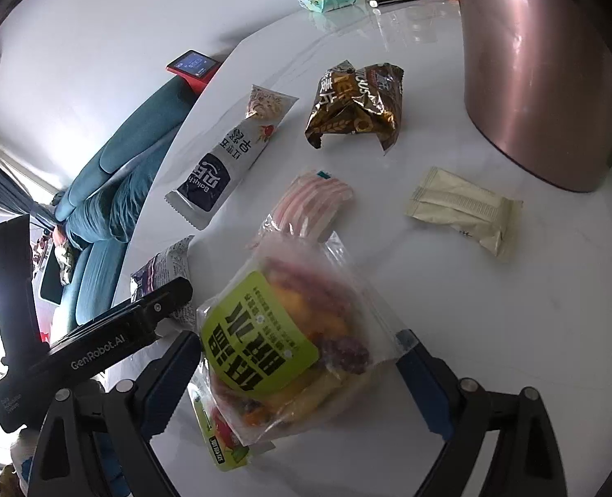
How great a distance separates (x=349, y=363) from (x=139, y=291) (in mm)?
170

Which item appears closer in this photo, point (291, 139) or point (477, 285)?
point (477, 285)

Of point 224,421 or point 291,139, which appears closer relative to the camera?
point 224,421

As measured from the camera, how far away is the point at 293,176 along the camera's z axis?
190 mm

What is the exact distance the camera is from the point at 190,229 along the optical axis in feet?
0.715

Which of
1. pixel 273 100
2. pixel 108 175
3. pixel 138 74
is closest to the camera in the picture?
pixel 273 100

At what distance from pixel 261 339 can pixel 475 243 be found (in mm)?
119

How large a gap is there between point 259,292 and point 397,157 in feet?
0.443

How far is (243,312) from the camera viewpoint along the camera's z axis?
0.081 meters

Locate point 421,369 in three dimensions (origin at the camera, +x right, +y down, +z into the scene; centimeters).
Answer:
(4.4, 4.5, 8.0)

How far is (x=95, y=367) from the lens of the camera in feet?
0.256

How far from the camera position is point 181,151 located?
12.13 inches

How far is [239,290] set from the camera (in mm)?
86

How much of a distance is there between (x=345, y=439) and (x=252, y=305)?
3.56 inches

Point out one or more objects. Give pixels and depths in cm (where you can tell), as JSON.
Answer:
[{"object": "pink striped packet", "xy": [316, 201], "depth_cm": 14.9}, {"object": "brown crumpled bag", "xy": [357, 106], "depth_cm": 15.3}, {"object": "green label", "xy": [288, 340], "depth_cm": 7.4}, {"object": "copper-coloured pot", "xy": [542, 81]}, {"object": "cream packet", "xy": [464, 208], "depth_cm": 11.0}]

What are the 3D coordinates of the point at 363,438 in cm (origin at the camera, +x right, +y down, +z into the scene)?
(3.0, 9.5, 9.8)

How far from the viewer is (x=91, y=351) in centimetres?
7.9

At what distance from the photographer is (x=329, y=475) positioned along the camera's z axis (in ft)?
0.307
